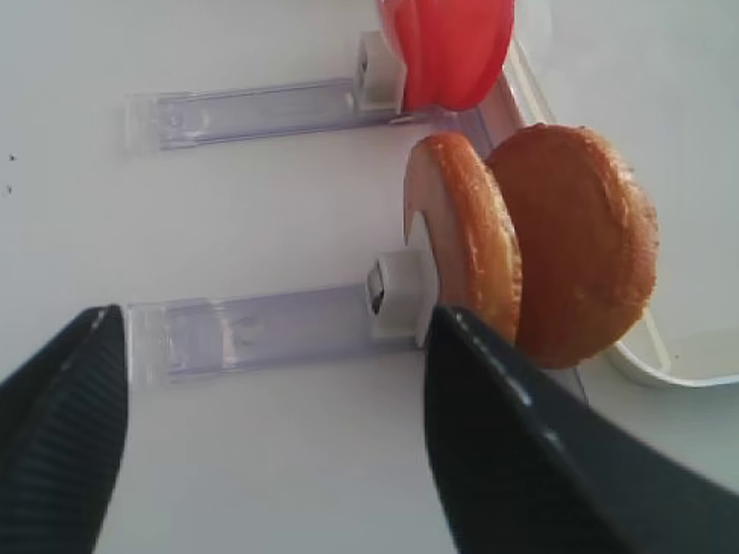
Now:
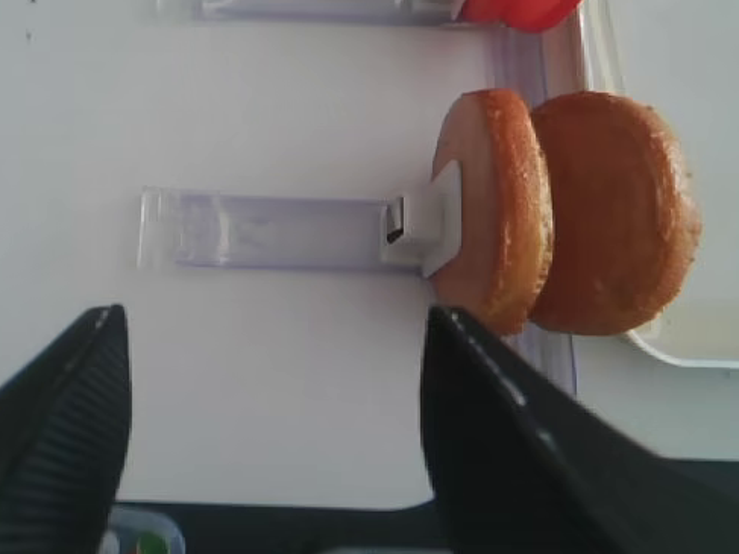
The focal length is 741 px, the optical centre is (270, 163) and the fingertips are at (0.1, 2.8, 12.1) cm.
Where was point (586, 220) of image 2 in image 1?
[551, 240]
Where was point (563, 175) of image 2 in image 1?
[521, 208]
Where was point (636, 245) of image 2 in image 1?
[600, 240]
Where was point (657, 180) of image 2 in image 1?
[601, 176]
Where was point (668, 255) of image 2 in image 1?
[632, 241]
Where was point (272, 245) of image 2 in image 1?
[264, 341]
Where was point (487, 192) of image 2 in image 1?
[447, 215]
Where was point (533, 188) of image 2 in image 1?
[486, 198]
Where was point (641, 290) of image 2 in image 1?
[617, 282]
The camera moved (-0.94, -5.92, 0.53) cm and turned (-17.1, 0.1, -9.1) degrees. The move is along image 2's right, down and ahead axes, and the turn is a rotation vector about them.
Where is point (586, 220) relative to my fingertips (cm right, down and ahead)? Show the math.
Match in image 1: (551, 240)
Lens distortion: small
Corrected for the turn = (551, 240) rotated by (17.1, -0.1, 9.1) degrees = (553, 62)
Disparity in y = 62 - 220 = -158 px
Pixels from centre = 62 - 163 = -101 px
Depth = (focal length * move down - pixels from centre * move ahead) / disparity = (741 * (-5.92) - (-101) * 0.53) / (-158) = (-4386.72 - (-53.53)) / (-158) = -4333.19 / (-158) = 27.4 cm
Right of the camera = (x - centre x) * depth / focal length = (586 - 270) * 27.4 / 741 = 11.7 cm
Down from the camera = (y - centre y) * depth / focal length = (220 - 163) * 27.4 / 741 = 2.1 cm
Offset = (right, down, depth) - fingertips = (11.7, 2.1, 27.4) - (0.1, 2.8, 12.1) = (11.6, -0.7, 15.3) cm
Is that point where the fingertips would close? no
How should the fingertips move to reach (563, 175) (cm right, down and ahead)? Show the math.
Match in image 1: (521, 208)
Lens distortion: small
Corrected for the turn = (521, 208) rotated by (17.1, -0.1, 9.1) degrees = (532, 25)
Disparity in y = 25 - 175 = -150 px
Pixels from centre = 25 - 163 = -138 px
Depth = (focal length * move down - pixels from centre * move ahead) / disparity = (741 * (-5.92) - (-138) * 0.53) / (-150) = (-4386.72 - (-73.14)) / (-150) = -4313.58 / (-150) = 28.8 cm
Right of the camera = (x - centre x) * depth / focal length = (563 - 270) * 28.8 / 741 = 11.4 cm
Down from the camera = (y - centre y) * depth / focal length = (175 - 163) * 28.8 / 741 = 0.5 cm
Offset = (right, down, depth) - fingertips = (11.4, 0.5, 28.8) - (0.1, 2.8, 12.1) = (11.3, -2.3, 16.7) cm
Is that point where the fingertips would close? no
